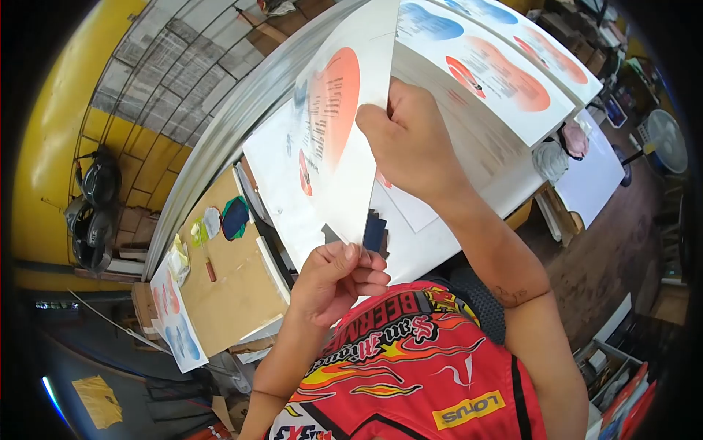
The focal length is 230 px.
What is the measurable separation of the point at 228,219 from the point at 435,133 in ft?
3.072

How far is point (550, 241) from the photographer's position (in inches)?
39.99

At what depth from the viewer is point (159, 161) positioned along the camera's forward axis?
2.453 feet

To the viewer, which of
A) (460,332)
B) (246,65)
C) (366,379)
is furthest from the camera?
(246,65)

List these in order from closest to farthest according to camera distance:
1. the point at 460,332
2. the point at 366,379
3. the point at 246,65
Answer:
the point at 366,379, the point at 460,332, the point at 246,65

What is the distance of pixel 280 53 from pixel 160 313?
5.330 feet

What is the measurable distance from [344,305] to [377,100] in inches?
8.96

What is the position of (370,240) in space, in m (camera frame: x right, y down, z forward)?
(0.043, 0.025, 0.620)

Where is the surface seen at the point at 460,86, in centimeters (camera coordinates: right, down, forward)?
(24.4, -33.6, 39.7)

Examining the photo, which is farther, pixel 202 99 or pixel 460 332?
pixel 202 99

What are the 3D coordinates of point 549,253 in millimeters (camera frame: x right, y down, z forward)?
(1207, 134, 997)

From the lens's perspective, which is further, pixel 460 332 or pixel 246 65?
pixel 246 65

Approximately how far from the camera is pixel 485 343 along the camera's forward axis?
194 millimetres

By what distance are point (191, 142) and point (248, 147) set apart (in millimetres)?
339

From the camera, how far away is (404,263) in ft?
1.969

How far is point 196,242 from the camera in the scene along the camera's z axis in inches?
35.72

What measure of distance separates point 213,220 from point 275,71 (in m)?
0.697

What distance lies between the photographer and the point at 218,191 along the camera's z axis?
901 mm

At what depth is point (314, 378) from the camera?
24.0 cm

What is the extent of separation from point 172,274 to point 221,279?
475 mm

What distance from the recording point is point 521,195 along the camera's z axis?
0.522 meters

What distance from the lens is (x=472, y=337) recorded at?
0.219 m
